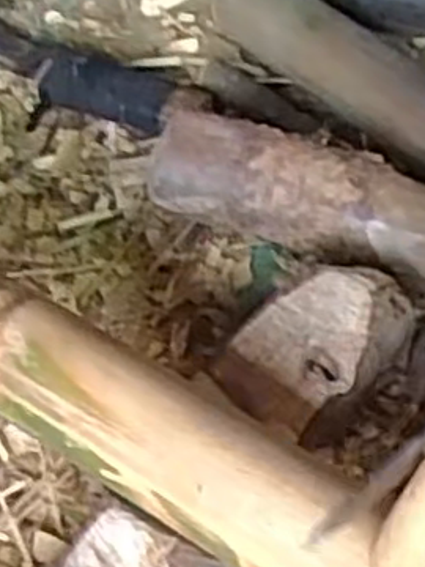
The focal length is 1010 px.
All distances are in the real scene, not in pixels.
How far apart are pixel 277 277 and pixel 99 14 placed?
28.4 cm

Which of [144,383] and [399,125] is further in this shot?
[399,125]

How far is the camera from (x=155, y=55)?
0.75m

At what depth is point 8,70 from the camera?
2.443 feet

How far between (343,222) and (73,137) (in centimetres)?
21.5

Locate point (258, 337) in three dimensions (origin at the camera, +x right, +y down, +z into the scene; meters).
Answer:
(0.025, 0.030, 0.549)

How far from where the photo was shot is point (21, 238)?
65.6 centimetres

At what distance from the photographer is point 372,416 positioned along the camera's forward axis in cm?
56.9

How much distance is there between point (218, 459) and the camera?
1.445 ft

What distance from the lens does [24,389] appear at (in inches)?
18.39

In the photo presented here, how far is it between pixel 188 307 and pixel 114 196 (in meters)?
0.10

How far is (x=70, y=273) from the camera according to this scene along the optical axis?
0.64m

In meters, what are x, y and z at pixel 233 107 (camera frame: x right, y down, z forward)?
(0.014, -0.121, 0.714)

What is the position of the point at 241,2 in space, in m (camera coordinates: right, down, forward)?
(0.019, -0.194, 0.722)

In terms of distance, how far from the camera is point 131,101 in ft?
2.29

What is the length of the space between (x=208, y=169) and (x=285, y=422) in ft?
0.57

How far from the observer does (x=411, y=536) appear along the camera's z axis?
0.38 m

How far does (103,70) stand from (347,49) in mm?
163
